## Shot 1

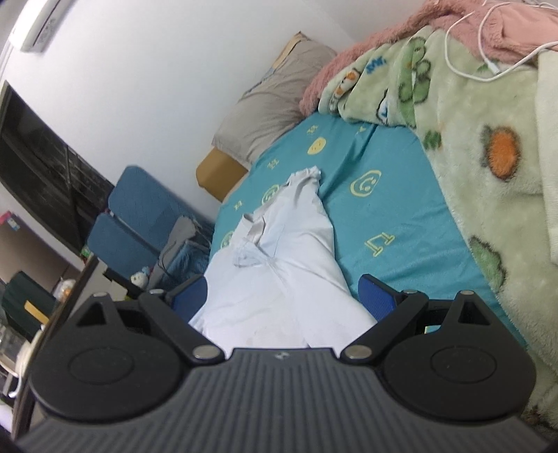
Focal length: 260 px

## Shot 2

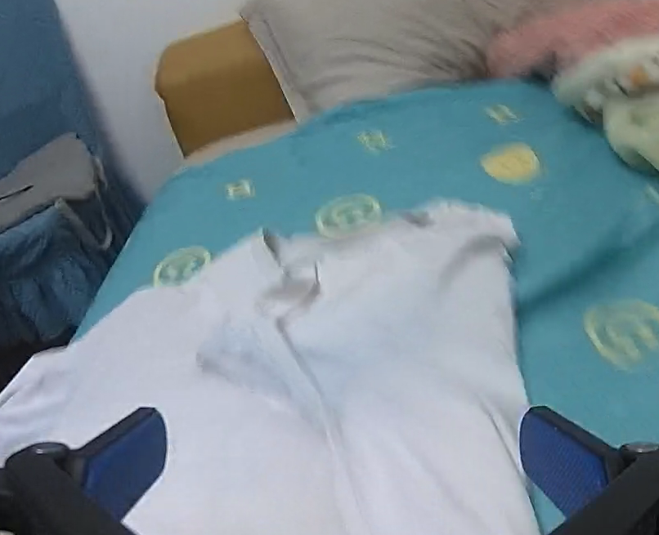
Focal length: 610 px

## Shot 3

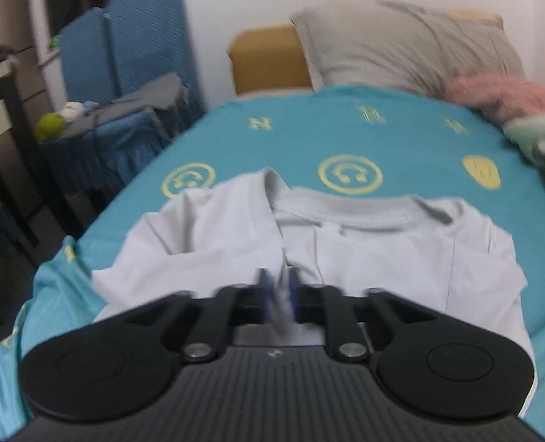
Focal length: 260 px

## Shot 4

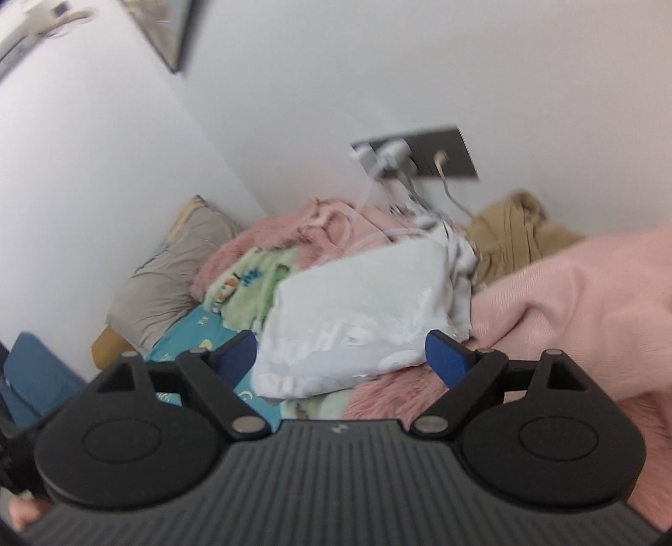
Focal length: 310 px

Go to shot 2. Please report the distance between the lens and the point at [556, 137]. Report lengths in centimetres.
71.8 centimeters
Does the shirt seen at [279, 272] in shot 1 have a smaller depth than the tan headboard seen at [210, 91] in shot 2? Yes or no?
yes
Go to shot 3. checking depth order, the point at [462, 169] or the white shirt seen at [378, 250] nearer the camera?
the white shirt seen at [378, 250]
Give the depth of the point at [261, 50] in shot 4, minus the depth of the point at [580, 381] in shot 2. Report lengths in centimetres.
13.8 centimeters
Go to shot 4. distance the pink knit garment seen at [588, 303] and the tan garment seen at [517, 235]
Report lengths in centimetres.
16.7 centimeters
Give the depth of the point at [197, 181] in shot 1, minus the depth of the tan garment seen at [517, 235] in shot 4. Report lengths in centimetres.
110.5 centimeters
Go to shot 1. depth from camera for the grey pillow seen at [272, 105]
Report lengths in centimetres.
102.9 centimeters
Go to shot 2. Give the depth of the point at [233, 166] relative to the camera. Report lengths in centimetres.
91.8 centimeters
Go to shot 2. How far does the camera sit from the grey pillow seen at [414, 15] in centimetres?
94.2 centimeters
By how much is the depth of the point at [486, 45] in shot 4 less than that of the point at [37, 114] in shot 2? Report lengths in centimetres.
97.8 centimeters
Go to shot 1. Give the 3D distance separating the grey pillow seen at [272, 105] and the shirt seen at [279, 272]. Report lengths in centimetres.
81.2 centimeters
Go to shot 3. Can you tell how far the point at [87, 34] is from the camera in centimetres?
74.0 centimeters
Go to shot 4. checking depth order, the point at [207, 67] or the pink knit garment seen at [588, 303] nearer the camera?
the pink knit garment seen at [588, 303]
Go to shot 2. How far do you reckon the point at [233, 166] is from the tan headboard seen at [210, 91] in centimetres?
26.0 centimeters
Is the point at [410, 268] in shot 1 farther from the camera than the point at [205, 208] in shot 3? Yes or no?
yes
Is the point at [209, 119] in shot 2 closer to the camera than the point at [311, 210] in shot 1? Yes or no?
no
